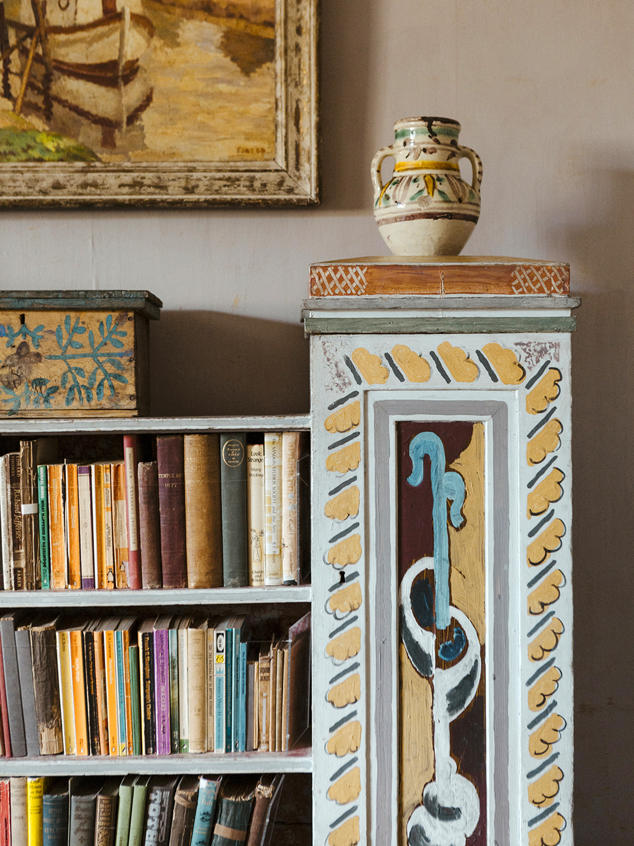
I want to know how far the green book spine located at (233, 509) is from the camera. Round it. 4 feet
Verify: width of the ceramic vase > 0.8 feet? no
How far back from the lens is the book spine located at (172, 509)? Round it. 4 feet
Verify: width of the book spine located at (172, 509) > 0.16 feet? no
